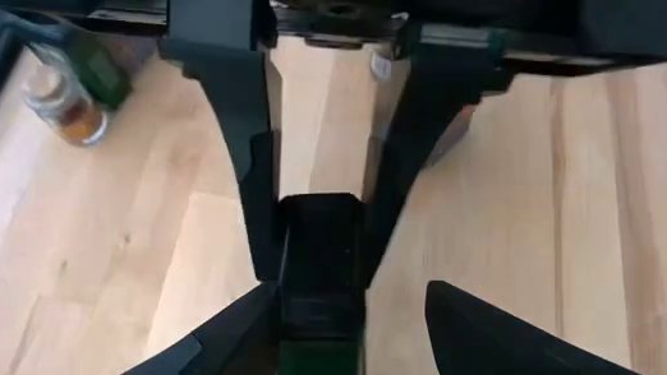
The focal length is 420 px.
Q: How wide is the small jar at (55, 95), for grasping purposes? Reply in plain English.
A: My estimate is 3.8cm.
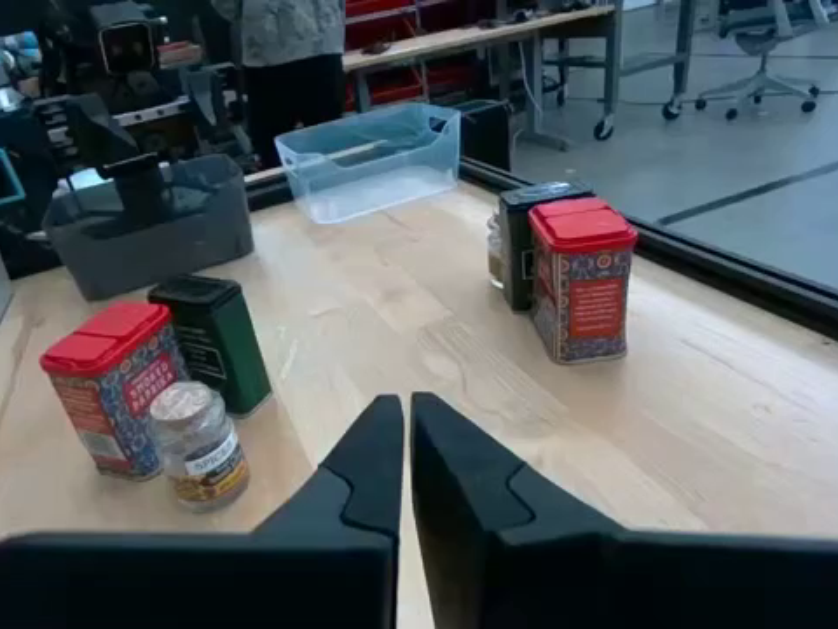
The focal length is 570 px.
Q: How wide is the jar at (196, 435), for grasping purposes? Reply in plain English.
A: My estimate is 3.6cm.
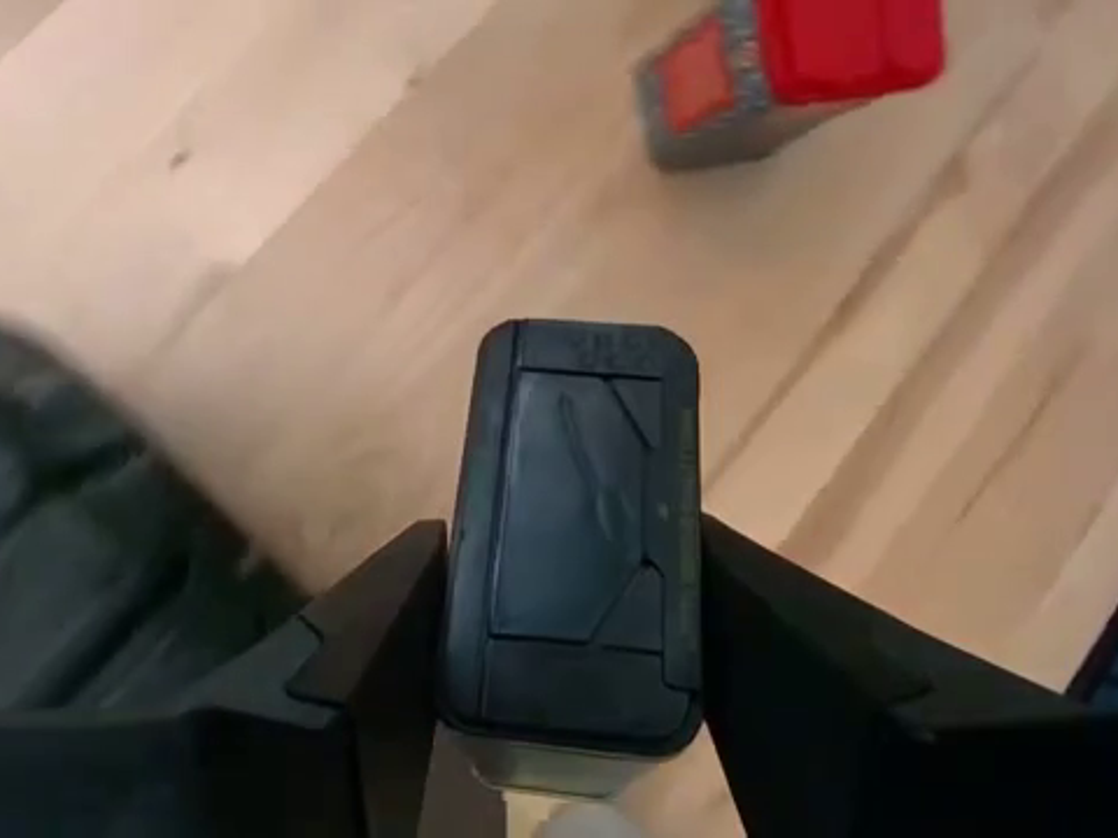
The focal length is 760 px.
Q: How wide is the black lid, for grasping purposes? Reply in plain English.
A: My estimate is 2.9cm.
